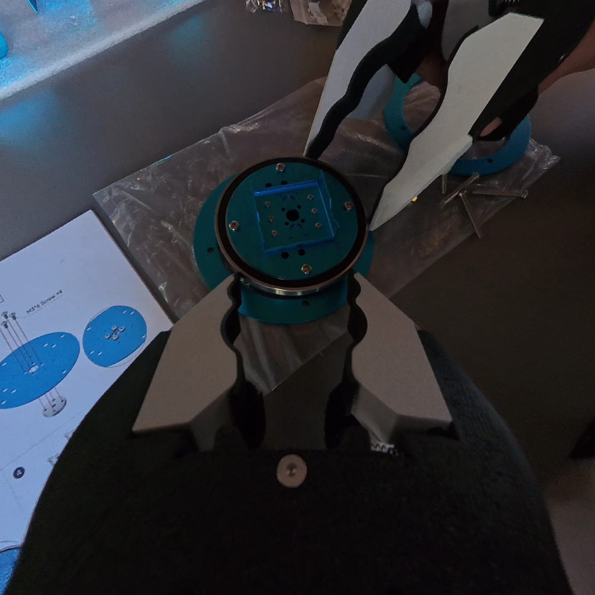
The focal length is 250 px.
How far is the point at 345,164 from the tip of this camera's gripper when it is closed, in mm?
100

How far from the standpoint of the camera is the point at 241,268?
0.469 ft

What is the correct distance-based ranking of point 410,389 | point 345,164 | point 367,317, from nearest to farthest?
point 410,389
point 367,317
point 345,164

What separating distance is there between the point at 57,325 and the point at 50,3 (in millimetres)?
283

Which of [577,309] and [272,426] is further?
[577,309]

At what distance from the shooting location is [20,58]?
195 mm

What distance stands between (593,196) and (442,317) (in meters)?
0.163

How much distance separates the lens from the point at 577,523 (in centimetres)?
13.2

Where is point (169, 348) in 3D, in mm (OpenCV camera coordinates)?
(-43, 17, 83)

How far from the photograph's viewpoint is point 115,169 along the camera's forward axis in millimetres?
178

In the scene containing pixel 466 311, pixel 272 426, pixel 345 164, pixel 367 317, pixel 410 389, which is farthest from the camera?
pixel 345 164

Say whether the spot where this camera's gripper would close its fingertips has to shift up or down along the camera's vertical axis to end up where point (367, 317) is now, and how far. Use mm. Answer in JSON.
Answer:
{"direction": "down", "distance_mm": 22}

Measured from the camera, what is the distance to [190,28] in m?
0.219

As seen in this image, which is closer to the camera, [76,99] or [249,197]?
[249,197]

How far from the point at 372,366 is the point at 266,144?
18.4cm

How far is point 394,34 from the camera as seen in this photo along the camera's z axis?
12.5cm

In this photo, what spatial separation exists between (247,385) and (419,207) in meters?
0.170

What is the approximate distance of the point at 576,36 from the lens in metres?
0.093

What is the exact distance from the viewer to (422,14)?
0.128 metres

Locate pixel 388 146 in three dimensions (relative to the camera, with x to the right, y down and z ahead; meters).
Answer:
(0.071, -0.118, 0.196)

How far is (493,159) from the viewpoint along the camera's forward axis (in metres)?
0.194

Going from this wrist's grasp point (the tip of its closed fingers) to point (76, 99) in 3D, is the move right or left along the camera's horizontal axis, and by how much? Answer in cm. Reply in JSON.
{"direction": "left", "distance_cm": 17.0}

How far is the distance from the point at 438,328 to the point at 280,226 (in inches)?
4.62

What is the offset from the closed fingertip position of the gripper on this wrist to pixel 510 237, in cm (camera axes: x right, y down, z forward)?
(15.2, -2.8, 2.5)

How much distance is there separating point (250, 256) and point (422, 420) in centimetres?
11.4

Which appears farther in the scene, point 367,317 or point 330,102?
point 330,102

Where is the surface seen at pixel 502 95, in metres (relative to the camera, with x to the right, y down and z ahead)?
(0.088, -0.087, 0.107)
